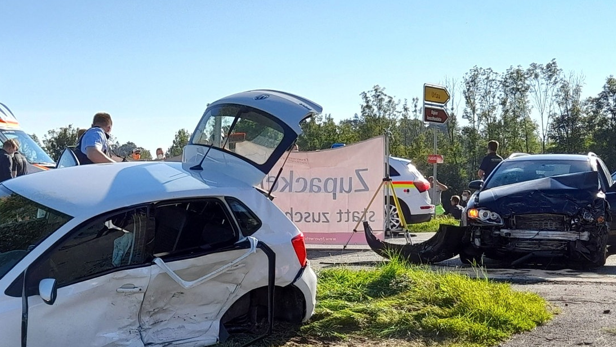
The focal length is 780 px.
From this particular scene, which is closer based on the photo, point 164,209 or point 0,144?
point 164,209

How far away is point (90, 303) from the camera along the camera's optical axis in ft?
16.2

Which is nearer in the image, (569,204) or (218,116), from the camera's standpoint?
(218,116)

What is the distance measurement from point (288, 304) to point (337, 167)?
720cm

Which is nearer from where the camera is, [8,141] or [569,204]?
[569,204]

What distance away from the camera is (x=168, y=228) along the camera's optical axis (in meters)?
5.54

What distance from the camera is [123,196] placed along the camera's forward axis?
537 cm

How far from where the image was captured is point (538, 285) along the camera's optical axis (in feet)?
29.3

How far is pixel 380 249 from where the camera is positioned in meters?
11.0

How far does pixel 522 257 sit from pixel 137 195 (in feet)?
21.3

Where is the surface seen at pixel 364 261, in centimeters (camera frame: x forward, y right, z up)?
(1117, 79, -126)

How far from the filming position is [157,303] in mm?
5398

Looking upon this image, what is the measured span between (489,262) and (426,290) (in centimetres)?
364

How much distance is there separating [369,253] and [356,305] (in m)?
5.15

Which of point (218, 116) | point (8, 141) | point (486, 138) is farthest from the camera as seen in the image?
point (486, 138)

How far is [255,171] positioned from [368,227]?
607cm

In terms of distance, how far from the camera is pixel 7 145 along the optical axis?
12173 millimetres

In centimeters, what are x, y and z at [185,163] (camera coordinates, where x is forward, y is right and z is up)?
(683, -108, 9)

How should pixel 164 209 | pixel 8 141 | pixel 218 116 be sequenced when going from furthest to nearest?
1. pixel 8 141
2. pixel 218 116
3. pixel 164 209

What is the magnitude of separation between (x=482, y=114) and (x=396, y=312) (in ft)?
132

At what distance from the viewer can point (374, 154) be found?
1341 centimetres

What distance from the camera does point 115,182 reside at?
18.7 ft

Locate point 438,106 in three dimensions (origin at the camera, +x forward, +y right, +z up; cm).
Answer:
(1514, 244, 126)
